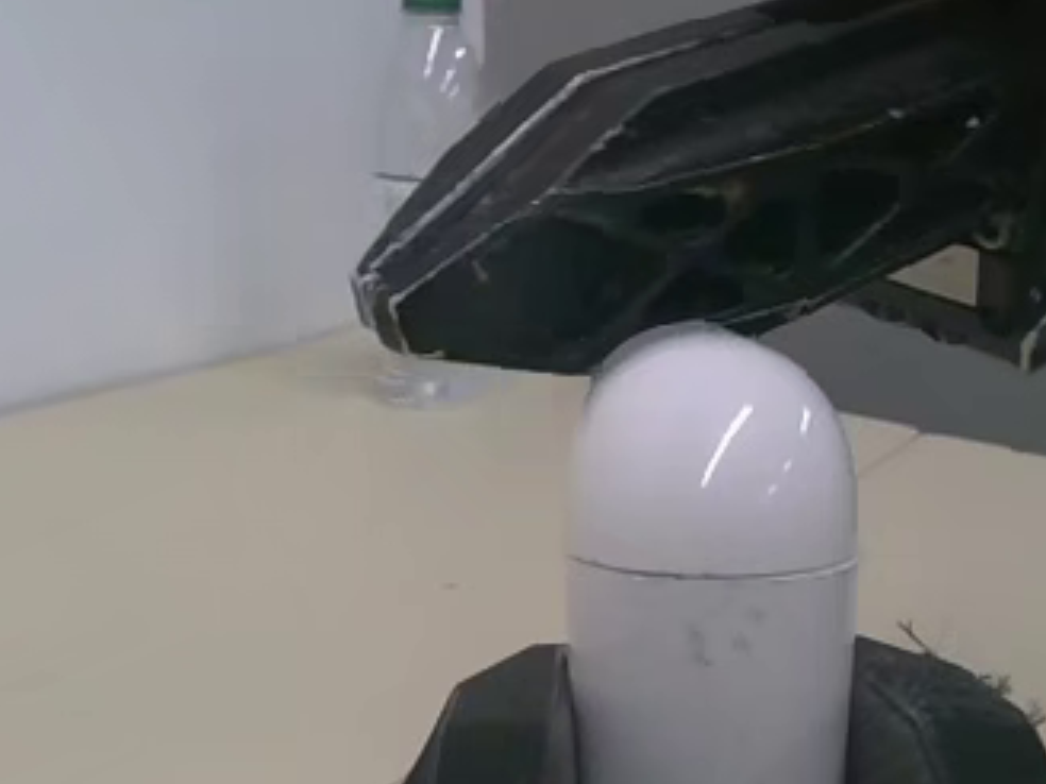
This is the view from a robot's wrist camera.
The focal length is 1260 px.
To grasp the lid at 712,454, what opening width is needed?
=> About 1.9 cm.
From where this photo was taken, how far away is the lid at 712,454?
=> About 8.2 cm.
